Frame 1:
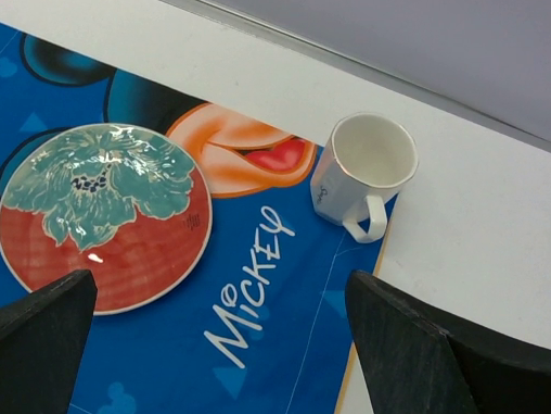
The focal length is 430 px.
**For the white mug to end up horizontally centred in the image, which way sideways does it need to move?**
Left

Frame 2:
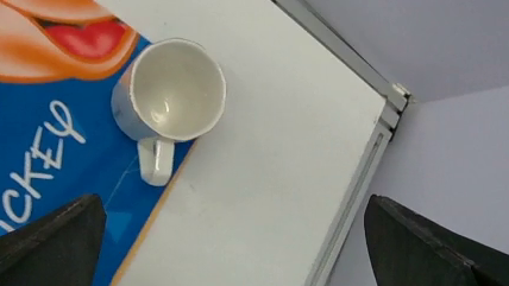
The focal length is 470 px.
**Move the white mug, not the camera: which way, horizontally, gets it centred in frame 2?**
Right

